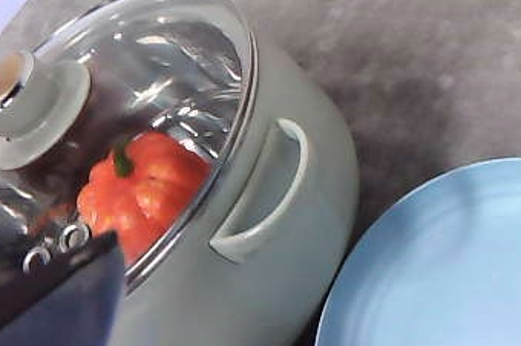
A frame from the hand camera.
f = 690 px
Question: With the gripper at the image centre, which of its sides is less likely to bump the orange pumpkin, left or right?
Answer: right

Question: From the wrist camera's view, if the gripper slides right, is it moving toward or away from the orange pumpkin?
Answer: away from

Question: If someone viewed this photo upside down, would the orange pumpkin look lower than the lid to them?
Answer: no

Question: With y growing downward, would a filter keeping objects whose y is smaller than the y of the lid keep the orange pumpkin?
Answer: no

